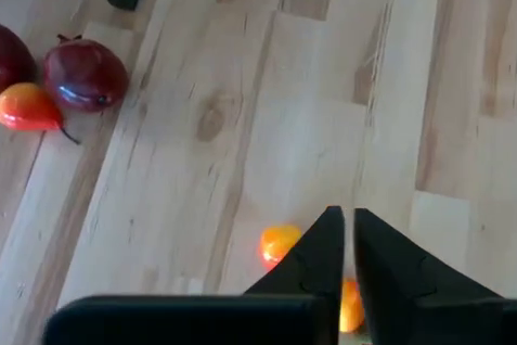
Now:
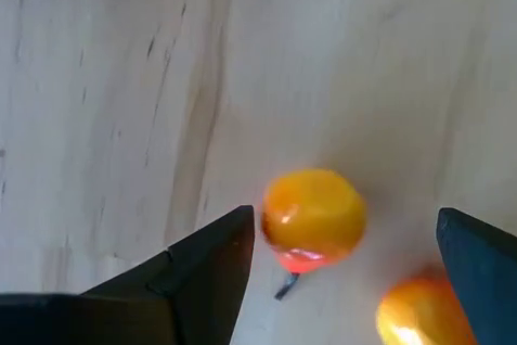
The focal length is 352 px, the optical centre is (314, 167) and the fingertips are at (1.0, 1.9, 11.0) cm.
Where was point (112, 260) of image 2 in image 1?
[180, 277]
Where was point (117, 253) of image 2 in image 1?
[183, 273]
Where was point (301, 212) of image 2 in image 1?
[278, 242]
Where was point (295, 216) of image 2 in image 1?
[275, 244]
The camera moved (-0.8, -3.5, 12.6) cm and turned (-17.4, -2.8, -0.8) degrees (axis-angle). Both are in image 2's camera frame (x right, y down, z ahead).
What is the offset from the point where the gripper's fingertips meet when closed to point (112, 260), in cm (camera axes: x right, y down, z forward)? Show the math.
Same point in image 1: (180, 277)
Lens distortion: small
With the camera's turn undone = (180, 277) rotated by (17.4, 2.8, 0.8) degrees = (204, 164)
Shift in y = 164 - 260 = -96 px
Pixels from centre = 164 - 167 = -3 px
Depth = (focal length * move down - pixels from centre * move ahead) / shift = (352 * (-3.5) - (-3) * 12.6) / (-96) = (-1232 - (-37.8)) / (-96) = -1194.2 / (-96) = 12.4 cm
Right of the camera = (x - centre x) * depth / focal length = (112 - 314) * 12.4 / 352 = -7.1 cm
Down from the camera = (y - centre y) * depth / focal length = (260 - 167) * 12.4 / 352 = 3.3 cm
Offset = (right, down, depth) - fingertips = (-7.1, 3.3, 12.4) - (1.0, 1.9, 11.0) = (-8.1, 1.4, 1.4) cm
Between the fingers? no
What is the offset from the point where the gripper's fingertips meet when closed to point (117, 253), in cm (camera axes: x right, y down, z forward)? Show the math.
Same point in image 1: (183, 273)
Lens distortion: small
With the camera's turn undone = (183, 273) rotated by (17.4, 2.8, 0.8) degrees = (207, 161)
Shift in y = 161 - 253 = -92 px
Pixels from centre = 161 - 167 = -6 px
Depth = (focal length * move down - pixels from centre * move ahead) / shift = (352 * (-3.5) - (-6) * 12.6) / (-92) = (-1232 - (-75.6)) / (-92) = -1156.4 / (-92) = 12.6 cm
Right of the camera = (x - centre x) * depth / focal length = (117 - 314) * 12.6 / 352 = -7.1 cm
Down from the camera = (y - centre y) * depth / focal length = (253 - 167) * 12.6 / 352 = 3.1 cm
Offset = (right, down, depth) - fingertips = (-7.1, 3.1, 12.6) - (1.0, 1.9, 11.0) = (-8.1, 1.2, 1.6) cm
Between the fingers? no
